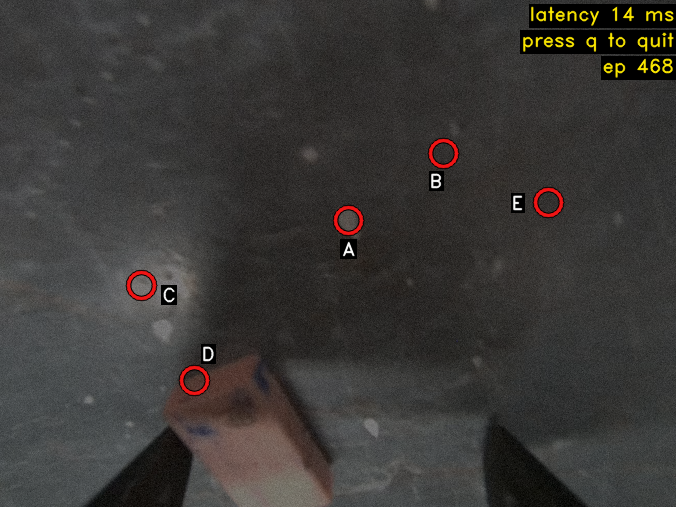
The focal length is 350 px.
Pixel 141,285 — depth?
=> about 7.9 cm
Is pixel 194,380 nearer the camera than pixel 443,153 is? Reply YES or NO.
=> NO
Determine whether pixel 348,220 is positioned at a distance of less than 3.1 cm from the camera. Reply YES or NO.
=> NO
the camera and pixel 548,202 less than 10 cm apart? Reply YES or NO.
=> YES
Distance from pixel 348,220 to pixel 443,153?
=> about 2.2 cm
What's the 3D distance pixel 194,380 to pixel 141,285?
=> about 2.7 cm
